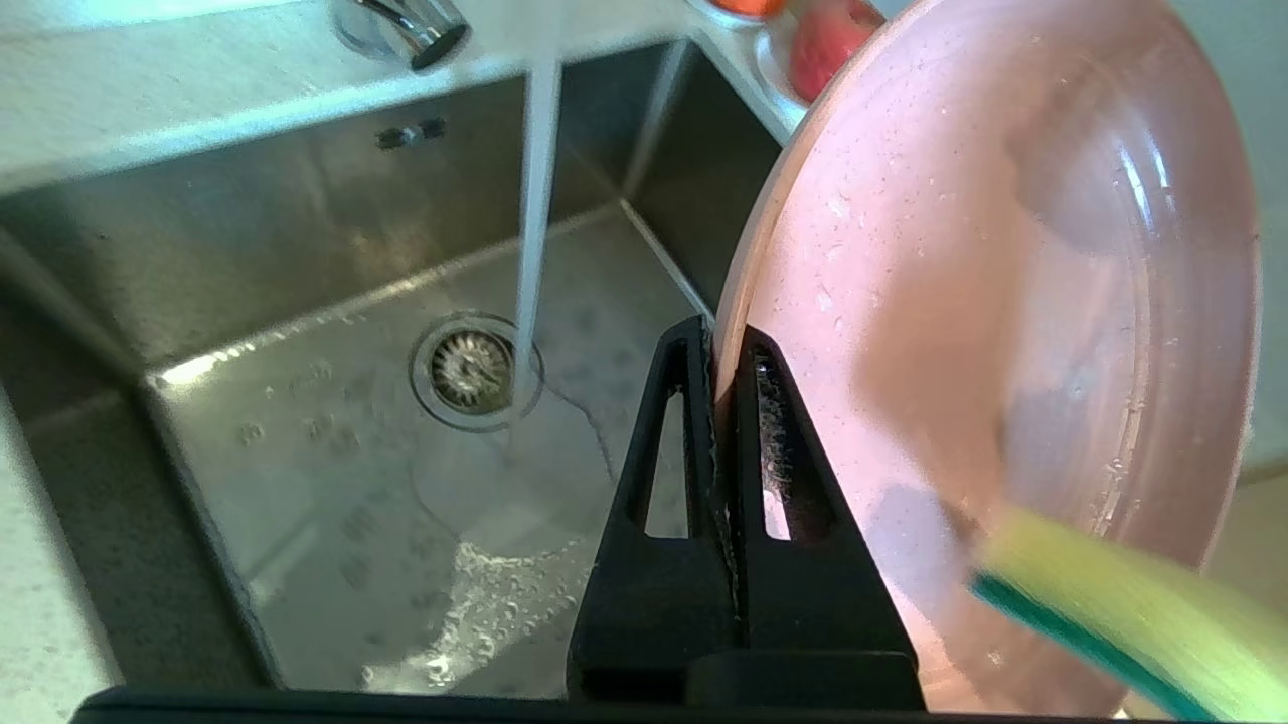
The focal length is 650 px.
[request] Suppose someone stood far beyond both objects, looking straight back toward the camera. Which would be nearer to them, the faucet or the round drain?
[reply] the round drain
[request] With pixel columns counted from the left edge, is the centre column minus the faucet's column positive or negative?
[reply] positive
